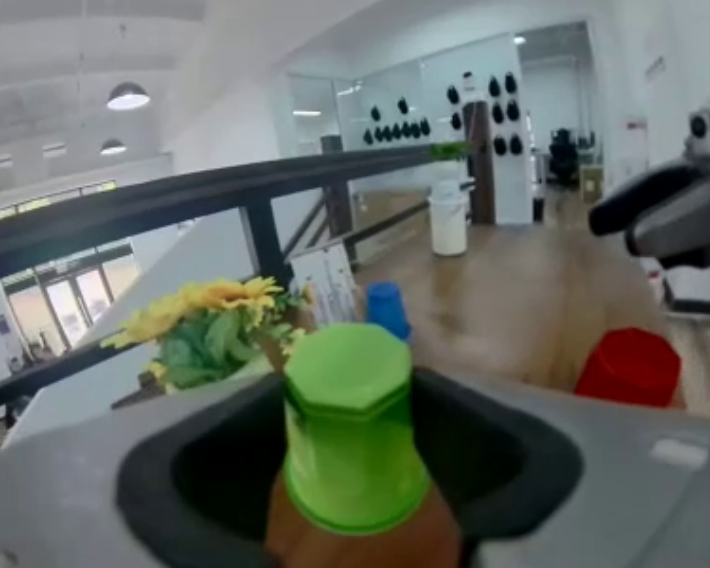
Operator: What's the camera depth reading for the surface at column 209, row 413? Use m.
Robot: approximately 0.07 metres
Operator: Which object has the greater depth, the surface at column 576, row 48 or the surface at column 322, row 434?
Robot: the surface at column 576, row 48
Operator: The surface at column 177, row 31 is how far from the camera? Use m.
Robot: approximately 2.53 metres
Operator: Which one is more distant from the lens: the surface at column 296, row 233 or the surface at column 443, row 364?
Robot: the surface at column 296, row 233
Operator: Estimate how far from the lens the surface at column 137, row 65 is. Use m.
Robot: approximately 2.84 metres
